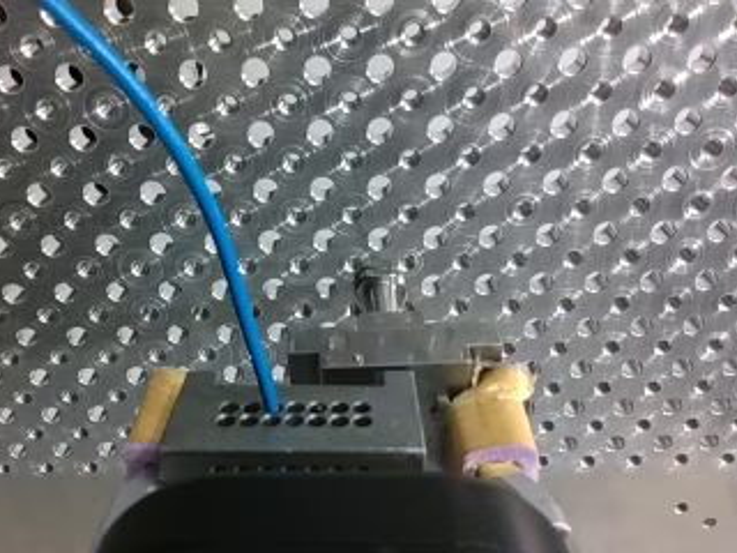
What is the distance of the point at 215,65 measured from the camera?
0.726 feet

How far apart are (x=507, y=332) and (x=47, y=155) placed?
181 mm

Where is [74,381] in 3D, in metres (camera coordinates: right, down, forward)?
(-0.122, 0.043, 0.280)

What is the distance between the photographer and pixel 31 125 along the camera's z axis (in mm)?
228

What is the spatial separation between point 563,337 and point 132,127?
17.7cm

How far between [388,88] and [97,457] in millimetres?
203

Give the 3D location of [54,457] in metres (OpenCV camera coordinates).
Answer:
(-0.140, 0.080, 0.300)

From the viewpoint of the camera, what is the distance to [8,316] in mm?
264

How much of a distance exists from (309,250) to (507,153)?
77 mm

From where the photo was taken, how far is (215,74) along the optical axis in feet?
0.730

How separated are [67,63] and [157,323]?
0.328 feet

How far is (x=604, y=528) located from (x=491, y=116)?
8.09 inches

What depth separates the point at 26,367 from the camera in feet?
0.906

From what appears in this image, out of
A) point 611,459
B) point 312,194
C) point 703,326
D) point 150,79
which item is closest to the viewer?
point 150,79

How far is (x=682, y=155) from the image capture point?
0.787 feet

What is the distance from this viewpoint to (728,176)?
24.3cm

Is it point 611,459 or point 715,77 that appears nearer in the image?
point 715,77

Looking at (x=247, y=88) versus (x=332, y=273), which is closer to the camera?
(x=247, y=88)

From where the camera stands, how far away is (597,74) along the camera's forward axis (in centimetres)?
22.6

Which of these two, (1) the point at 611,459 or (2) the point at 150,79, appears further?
(1) the point at 611,459

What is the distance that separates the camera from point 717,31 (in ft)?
0.724

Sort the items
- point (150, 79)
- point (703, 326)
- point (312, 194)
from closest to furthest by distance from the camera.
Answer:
point (150, 79), point (312, 194), point (703, 326)

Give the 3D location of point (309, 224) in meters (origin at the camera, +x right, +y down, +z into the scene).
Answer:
(-0.021, -0.019, 0.249)
